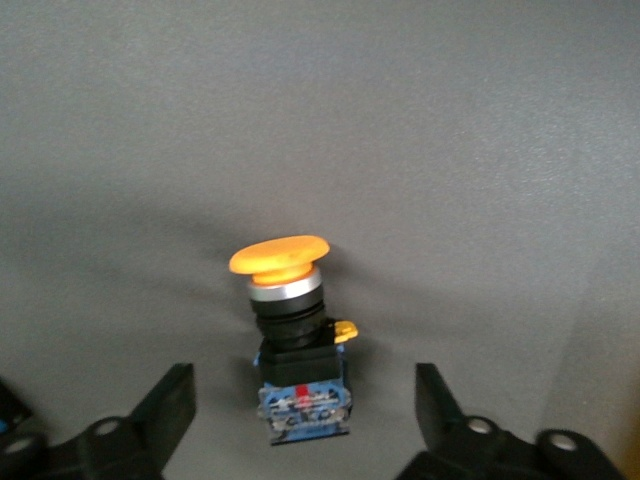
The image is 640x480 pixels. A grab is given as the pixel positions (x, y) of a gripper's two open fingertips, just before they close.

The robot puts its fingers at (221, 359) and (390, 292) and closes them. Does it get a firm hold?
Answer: Yes

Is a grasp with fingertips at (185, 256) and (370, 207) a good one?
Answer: No

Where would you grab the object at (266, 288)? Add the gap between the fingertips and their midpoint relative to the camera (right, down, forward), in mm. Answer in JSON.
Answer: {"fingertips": [[237, 341], [379, 314]], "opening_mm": 64, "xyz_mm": [-6, 38, 171]}

